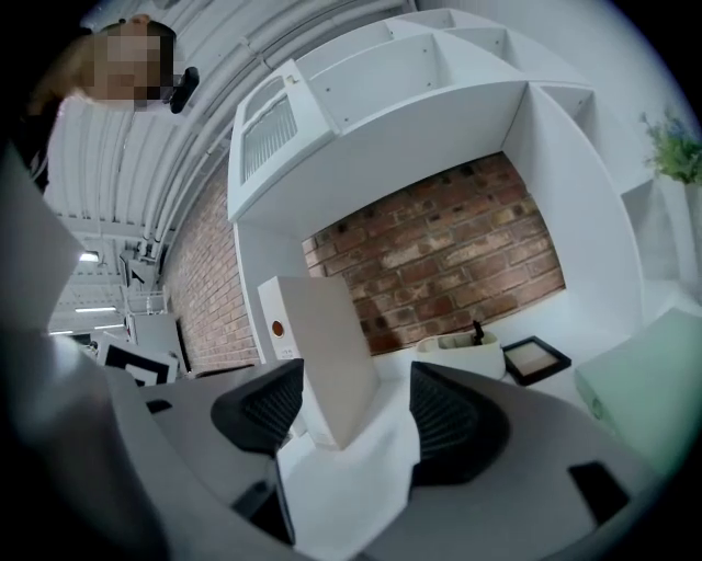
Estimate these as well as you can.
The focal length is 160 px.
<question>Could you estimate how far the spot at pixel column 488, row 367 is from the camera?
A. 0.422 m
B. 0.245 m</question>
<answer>B</answer>
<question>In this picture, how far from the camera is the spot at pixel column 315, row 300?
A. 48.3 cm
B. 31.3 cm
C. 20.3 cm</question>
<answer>B</answer>
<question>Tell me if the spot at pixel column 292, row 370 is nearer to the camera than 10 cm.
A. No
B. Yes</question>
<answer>B</answer>
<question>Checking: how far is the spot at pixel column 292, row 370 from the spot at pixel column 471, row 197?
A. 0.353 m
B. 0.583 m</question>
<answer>B</answer>
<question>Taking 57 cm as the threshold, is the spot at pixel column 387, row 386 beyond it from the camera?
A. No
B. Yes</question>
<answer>A</answer>
